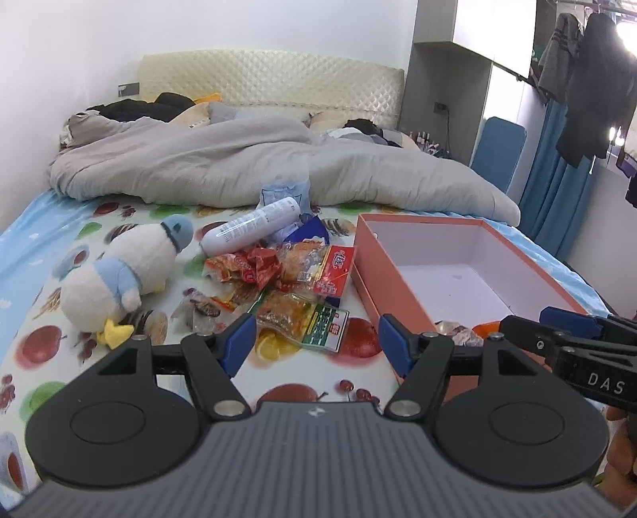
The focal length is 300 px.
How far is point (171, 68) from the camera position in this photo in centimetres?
148.5

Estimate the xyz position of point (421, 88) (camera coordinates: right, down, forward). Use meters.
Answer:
(0.751, -1.185, 1.875)

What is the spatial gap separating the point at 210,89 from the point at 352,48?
1.00 meters

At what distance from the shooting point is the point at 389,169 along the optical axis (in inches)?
33.35

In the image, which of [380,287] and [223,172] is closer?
[380,287]

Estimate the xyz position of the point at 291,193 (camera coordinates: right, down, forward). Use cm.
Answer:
(-6.6, -13.3, 69.9)

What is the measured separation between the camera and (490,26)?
124.8cm

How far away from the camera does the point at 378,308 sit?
17.28 inches

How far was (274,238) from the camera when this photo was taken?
1.987 ft

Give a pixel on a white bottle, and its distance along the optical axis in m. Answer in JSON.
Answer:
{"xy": [250, 227], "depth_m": 0.562}

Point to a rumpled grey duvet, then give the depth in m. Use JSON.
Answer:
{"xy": [238, 171], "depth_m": 0.730}

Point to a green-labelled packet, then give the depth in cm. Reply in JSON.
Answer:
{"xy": [306, 318], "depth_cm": 44.7}

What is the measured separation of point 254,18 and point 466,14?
134.8 cm

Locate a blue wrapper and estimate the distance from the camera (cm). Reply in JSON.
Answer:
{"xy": [311, 231], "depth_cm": 56.5}

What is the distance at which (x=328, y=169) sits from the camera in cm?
78.3

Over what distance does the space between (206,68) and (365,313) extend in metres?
1.82

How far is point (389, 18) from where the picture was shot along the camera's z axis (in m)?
1.61

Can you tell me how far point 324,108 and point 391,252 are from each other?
1.56 meters

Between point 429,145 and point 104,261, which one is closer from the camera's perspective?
point 104,261

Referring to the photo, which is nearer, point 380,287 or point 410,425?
point 410,425

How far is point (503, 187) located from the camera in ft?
5.08

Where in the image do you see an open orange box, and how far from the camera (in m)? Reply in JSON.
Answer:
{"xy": [382, 279], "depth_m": 0.425}
